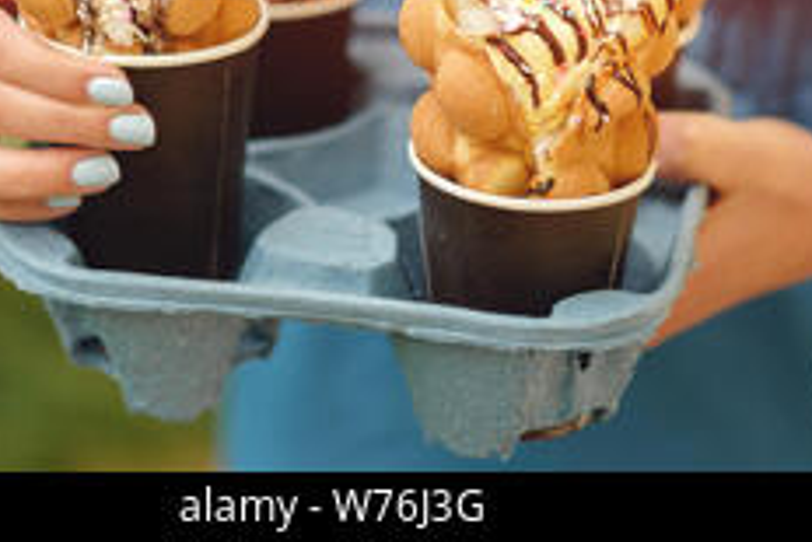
Query: what depth is the bubble waffle @ x=540, y=29 at
Measure in meters. Just the number.
Result: 0.841
Query: what depth is the surface at x=803, y=183 at
Measure in meters. Just the number.
Result: 0.975
Query: what depth is the black paper cup @ x=176, y=166 at
Measure in meters. Just the number.
Result: 0.906
Query: what depth is the surface at x=796, y=85 at
Measure in meters. Just the number.
Result: 1.101
